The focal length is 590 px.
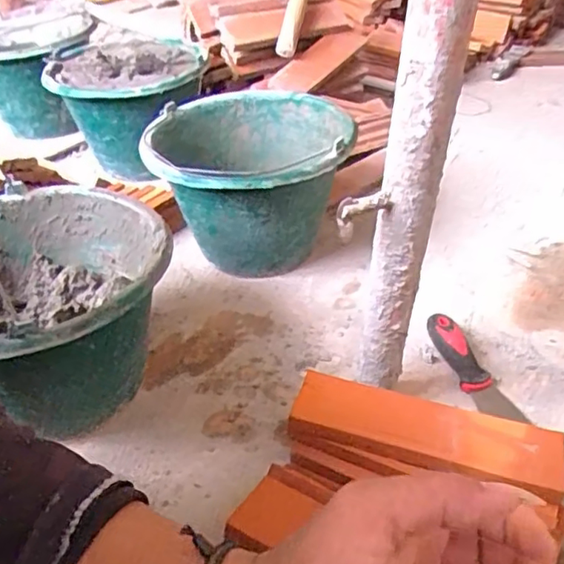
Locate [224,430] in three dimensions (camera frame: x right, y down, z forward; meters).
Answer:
(-0.060, 0.153, 0.601)

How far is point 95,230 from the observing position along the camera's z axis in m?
0.674

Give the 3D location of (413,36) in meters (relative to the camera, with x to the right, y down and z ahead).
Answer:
(0.081, -0.150, 0.377)

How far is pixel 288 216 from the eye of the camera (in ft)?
2.348

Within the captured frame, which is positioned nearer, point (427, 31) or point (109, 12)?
point (427, 31)

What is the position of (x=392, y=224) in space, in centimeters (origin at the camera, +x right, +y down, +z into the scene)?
(8.6, -4.4, 46.6)

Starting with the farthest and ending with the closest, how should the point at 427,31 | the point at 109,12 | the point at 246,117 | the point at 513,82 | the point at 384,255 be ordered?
the point at 109,12 → the point at 513,82 → the point at 246,117 → the point at 384,255 → the point at 427,31

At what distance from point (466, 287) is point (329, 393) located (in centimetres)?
31.5

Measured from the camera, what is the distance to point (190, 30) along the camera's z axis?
44.13 inches

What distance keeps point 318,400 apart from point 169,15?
1798 millimetres

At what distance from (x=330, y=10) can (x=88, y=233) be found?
0.762 meters

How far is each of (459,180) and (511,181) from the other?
0.084 meters

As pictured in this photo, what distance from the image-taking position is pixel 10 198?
0.661 metres

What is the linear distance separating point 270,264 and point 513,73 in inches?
34.82

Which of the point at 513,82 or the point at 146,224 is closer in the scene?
the point at 146,224

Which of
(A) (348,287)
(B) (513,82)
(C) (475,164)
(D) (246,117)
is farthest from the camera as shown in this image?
(B) (513,82)

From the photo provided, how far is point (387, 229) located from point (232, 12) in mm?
727

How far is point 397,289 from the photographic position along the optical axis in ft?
1.630

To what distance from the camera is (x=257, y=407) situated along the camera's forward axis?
0.623 meters

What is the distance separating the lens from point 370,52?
1.391 metres

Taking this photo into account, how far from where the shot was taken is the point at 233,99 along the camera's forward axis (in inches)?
34.08

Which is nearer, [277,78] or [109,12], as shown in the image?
[277,78]

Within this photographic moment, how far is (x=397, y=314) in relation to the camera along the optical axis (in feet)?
1.692
